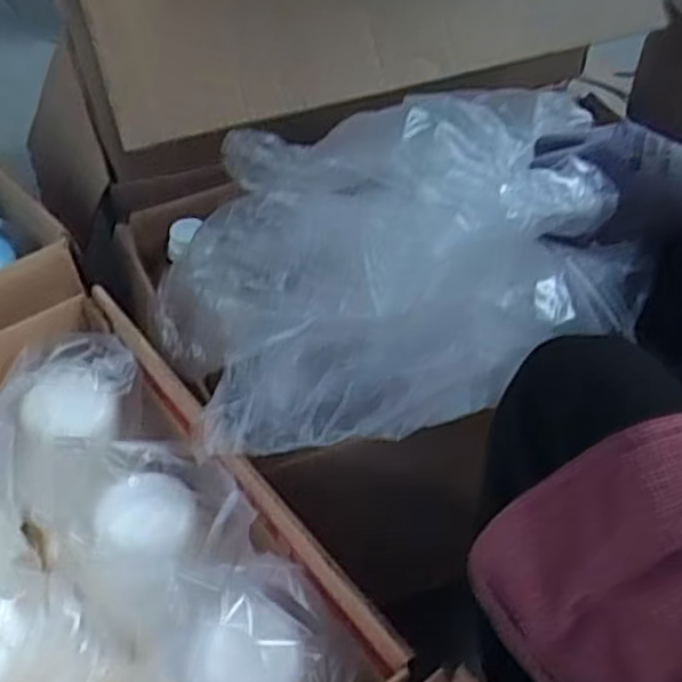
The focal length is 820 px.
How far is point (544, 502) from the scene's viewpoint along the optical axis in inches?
17.89

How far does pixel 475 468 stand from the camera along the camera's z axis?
61.3cm

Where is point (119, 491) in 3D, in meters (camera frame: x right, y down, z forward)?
(-0.167, 0.114, 0.618)

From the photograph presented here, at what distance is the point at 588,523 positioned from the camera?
1.442ft

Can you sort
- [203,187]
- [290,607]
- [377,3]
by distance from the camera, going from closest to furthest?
[290,607]
[377,3]
[203,187]

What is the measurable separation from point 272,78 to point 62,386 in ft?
1.300

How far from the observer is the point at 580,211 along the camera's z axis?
493 mm

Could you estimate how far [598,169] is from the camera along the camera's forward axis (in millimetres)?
487

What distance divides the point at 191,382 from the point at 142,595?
0.590 ft

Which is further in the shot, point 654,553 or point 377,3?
point 377,3

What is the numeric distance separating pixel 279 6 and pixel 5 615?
585mm

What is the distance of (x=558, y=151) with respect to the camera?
0.513m

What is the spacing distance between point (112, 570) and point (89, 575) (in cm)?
1.9

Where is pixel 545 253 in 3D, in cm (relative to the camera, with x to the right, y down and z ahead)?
(13.0, -5.6, 52.4)

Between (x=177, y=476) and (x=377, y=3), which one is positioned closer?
(x=177, y=476)

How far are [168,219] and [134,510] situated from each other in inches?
15.66

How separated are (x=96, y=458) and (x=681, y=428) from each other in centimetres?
41.1

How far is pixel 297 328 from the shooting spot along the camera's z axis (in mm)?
619

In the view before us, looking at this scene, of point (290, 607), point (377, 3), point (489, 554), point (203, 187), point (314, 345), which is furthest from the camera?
point (203, 187)

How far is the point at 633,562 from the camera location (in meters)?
0.424

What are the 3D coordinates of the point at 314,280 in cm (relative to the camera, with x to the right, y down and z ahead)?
(-2.0, -4.6, 62.8)

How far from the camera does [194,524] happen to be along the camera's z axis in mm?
608
